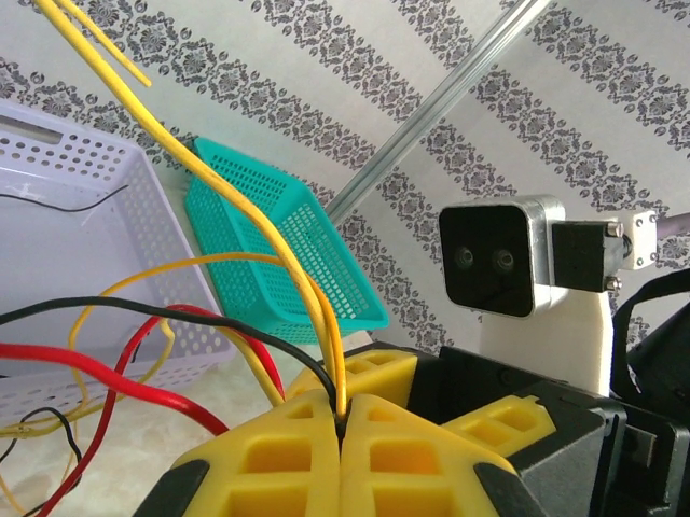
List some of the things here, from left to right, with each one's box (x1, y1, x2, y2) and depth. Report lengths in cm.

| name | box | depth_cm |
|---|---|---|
| lavender plastic basket | [0, 101, 234, 422] | 44.6 |
| teal plastic basket | [185, 138, 388, 344] | 48.7 |

